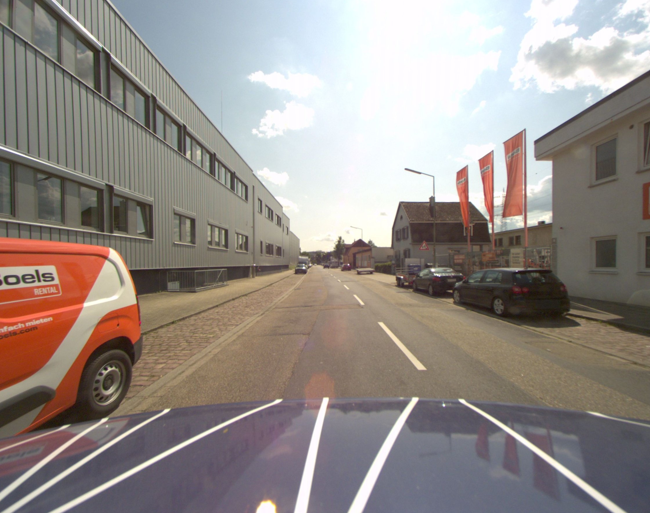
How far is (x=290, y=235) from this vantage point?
57.4 metres

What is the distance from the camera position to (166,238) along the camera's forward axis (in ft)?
42.6

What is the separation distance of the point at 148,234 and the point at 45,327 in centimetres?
1126

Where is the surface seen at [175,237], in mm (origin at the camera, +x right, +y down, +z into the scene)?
(-8127, -1005, 14479)

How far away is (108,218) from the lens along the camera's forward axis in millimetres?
9849

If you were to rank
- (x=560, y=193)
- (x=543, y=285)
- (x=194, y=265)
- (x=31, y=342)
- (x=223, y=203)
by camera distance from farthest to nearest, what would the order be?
(x=223, y=203) > (x=194, y=265) > (x=560, y=193) > (x=543, y=285) > (x=31, y=342)

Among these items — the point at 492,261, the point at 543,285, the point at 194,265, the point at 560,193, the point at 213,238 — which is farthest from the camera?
the point at 213,238

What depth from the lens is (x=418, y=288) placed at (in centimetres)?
1485

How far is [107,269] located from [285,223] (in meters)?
48.2

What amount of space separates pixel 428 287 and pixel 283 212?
35580 millimetres

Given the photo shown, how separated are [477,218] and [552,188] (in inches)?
1069

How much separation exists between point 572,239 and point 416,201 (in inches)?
1189

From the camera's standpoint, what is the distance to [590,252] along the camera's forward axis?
8.78m

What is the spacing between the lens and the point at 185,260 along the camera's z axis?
47.9 feet

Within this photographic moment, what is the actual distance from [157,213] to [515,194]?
1738 centimetres

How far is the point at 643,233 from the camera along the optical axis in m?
7.24

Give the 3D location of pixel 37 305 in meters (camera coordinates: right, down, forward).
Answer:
(-2.41, 0.41, 2.22)

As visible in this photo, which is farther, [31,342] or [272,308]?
[272,308]

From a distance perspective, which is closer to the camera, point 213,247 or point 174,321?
point 174,321

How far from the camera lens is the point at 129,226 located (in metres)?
10.9

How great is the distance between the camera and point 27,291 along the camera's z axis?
85.5 inches

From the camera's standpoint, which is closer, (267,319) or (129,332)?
(129,332)

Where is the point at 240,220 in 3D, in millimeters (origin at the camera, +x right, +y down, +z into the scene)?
(-7445, -3114, 23545)
